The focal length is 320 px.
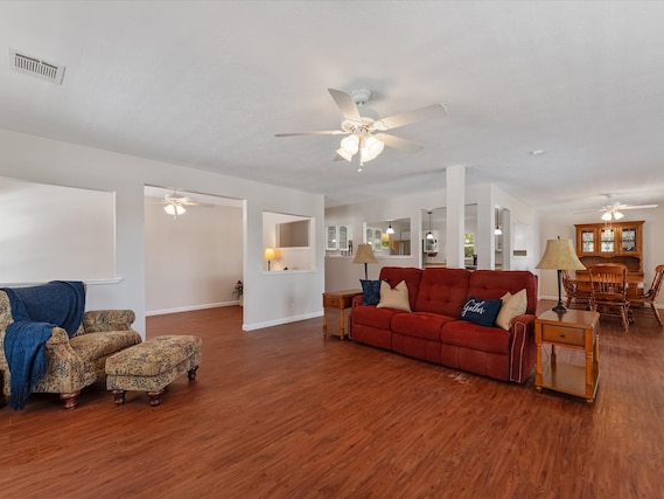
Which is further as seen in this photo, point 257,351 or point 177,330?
point 177,330

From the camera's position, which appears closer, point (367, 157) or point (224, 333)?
point (367, 157)

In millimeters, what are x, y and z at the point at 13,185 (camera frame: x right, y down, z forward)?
(-4695, -949, 4812)

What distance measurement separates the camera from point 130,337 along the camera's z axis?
10.8 ft

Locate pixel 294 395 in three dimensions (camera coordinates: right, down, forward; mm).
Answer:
(-331, 1305, 2847)

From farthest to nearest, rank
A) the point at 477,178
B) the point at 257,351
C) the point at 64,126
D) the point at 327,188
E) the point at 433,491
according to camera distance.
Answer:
the point at 327,188 → the point at 477,178 → the point at 257,351 → the point at 64,126 → the point at 433,491

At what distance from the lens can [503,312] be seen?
325 cm

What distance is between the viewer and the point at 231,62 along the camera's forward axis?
6.98 ft

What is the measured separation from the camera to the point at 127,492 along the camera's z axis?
172cm

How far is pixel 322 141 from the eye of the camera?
3.58 m

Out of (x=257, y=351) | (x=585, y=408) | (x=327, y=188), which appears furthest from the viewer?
(x=327, y=188)

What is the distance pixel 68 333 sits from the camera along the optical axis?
10.3 ft

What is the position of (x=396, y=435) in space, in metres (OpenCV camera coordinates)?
(0.45, 1.30, 2.20)

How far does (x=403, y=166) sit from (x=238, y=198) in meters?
2.70

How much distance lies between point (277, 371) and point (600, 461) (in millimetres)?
2733

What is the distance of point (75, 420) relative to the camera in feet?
8.18

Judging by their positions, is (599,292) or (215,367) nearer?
(215,367)

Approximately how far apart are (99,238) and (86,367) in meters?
3.74

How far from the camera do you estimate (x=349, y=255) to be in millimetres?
7986

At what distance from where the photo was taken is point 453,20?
170 cm

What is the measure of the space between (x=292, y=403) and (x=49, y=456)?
1582 millimetres

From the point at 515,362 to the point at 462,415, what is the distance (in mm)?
911

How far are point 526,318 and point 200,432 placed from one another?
10.0 ft
